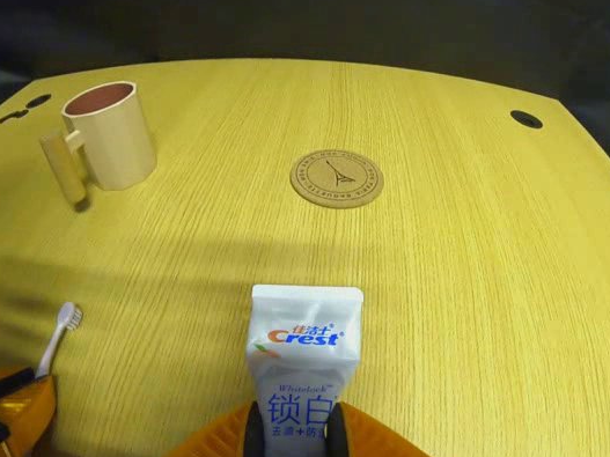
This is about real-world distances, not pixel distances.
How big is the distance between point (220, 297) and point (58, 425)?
161 millimetres

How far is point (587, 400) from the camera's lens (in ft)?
0.612

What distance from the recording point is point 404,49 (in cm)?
53.6

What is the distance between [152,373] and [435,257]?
9.15 inches

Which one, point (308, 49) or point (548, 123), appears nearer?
point (548, 123)

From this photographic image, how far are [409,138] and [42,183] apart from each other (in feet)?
1.435

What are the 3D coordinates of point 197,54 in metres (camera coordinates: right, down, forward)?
(-0.192, -0.362, 0.590)

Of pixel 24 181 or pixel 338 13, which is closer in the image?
pixel 24 181

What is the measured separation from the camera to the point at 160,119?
1.463 ft

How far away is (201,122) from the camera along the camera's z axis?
0.436 metres

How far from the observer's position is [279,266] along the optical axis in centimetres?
27.7

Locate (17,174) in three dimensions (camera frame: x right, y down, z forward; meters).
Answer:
(-0.374, -0.088, 0.376)

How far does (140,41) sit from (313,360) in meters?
0.692

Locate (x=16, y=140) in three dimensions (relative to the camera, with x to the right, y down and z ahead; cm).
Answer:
(-45.2, -16.7, 44.3)

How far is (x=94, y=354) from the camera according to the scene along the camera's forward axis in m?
0.217

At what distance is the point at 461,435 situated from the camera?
0.596 ft

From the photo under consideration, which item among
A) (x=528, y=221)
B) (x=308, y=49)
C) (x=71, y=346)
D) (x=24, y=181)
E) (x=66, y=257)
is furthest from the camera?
(x=308, y=49)

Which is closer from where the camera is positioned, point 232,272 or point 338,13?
point 232,272

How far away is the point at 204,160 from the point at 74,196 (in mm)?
141

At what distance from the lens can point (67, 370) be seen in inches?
8.10

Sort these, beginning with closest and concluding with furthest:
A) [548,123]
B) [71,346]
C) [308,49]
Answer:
[71,346]
[548,123]
[308,49]

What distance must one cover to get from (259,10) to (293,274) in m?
0.495

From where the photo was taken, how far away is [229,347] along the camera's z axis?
22.8 centimetres
